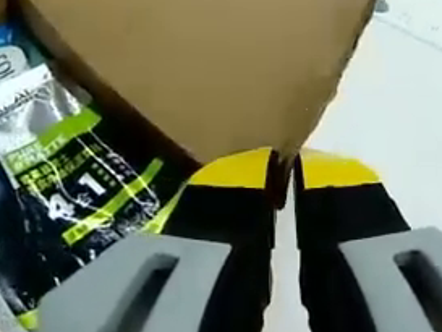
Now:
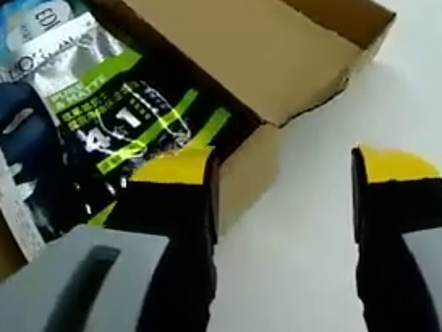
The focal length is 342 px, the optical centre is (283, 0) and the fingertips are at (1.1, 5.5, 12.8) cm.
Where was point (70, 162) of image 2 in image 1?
[33, 230]
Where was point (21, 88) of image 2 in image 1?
out of view
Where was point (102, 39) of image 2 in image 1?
[60, 95]
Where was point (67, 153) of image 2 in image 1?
[28, 219]
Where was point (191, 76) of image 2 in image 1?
[154, 144]
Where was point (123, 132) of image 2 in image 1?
[87, 200]
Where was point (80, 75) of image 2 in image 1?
[37, 133]
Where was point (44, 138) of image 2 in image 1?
[3, 201]
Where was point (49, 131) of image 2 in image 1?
[7, 194]
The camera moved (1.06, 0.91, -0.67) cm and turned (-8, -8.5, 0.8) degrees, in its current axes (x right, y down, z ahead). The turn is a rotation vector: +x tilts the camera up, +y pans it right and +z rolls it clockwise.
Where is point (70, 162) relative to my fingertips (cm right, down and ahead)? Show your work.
Match in image 1: (33, 230)
Lens distortion: too large to triangulate
Depth ≈ 13.3 cm
Right of the camera ≈ -10.7 cm
Down from the camera ≈ 8.2 cm
Offset = (right, down, depth) - fingertips = (-10.7, 8.2, 13.3) - (1.1, 5.5, 12.8) = (-11.8, 2.7, 0.5) cm
If I closed now, would that point be between the fingertips? no
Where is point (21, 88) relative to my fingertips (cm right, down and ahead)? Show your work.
Match in image 1: out of view, so can't triangulate
Depth ≈ 16.8 cm
Right of the camera ≈ -17.0 cm
Down from the camera ≈ 5.7 cm
Offset = (right, down, depth) - fingertips = (-17.0, 5.7, 16.8) - (1.1, 5.5, 12.8) = (-18.1, 0.2, 4.0) cm
If I closed now, would that point be between the fingertips? no
